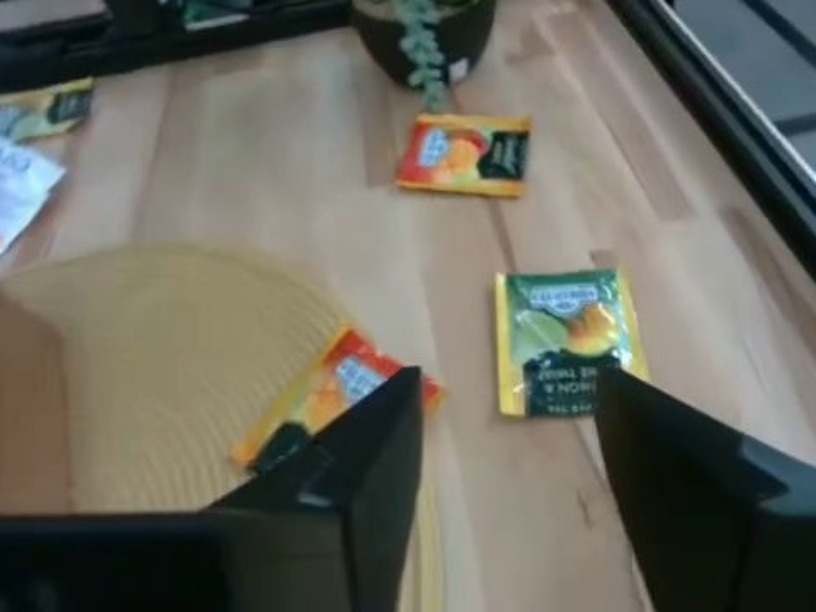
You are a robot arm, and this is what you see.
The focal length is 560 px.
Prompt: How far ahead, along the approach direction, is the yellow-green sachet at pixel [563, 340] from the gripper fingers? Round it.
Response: 14 centimeters

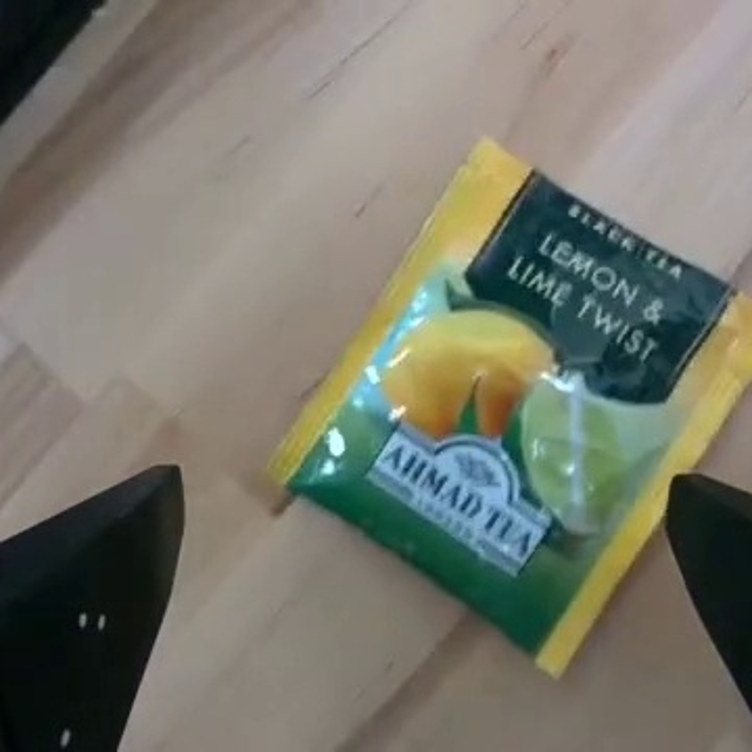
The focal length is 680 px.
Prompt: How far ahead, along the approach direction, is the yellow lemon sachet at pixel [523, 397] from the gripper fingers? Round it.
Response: 2 centimeters

